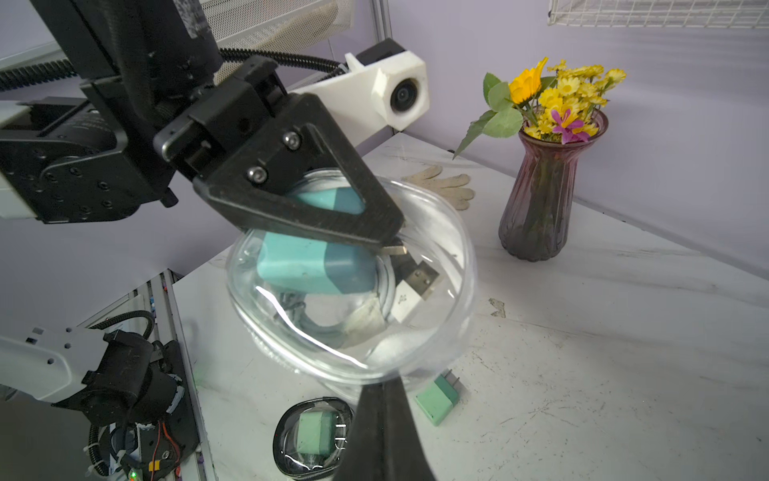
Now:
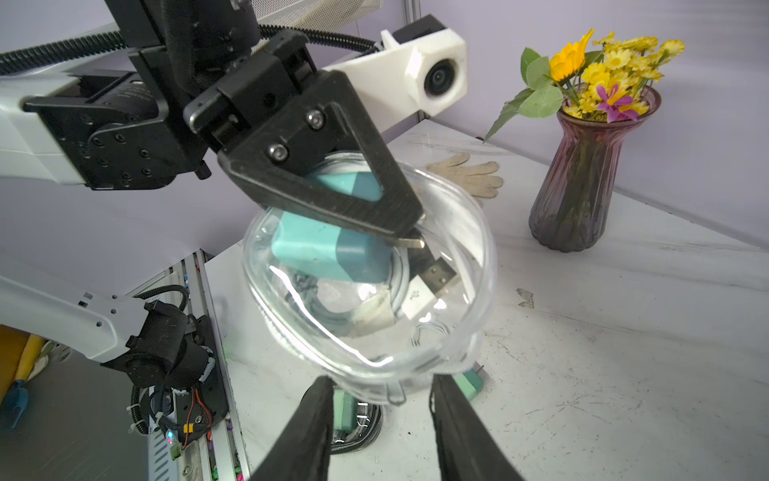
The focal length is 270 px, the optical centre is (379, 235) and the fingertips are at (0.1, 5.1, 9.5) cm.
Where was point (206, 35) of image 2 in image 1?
[163, 65]
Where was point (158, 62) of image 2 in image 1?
[114, 93]
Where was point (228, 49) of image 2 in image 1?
[188, 77]
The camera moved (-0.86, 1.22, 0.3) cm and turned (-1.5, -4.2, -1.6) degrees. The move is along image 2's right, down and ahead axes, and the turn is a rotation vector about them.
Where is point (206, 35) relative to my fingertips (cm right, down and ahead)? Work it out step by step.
Match in image 1: (163, 65)
Lens distortion: small, but non-square pixels can throw off triangulation
Estimated depth ~ 15.1 cm
Right of the camera ~ -9.7 cm
Down from the camera ~ -10.4 cm
Offset = (right, down, depth) - fingertips = (-9.7, -10.4, 15.1) - (0.1, 5.1, 9.5) = (-9.8, -15.5, 5.6) cm
If I closed now, would that point be between the fingertips? no
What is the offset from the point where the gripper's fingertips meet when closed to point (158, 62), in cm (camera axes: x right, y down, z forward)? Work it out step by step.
Match in image 1: (114, 93)
Lens distortion: small, but non-square pixels can throw off triangulation
Estimated depth ~ 15.9 cm
Right of the camera ~ -13.0 cm
Down from the camera ~ -9.5 cm
Offset = (right, down, depth) - fingertips = (-13.0, -9.5, 15.9) - (0.1, 5.1, 9.5) = (-13.1, -14.6, 6.4) cm
If I closed now, would that point be between the fingertips? no
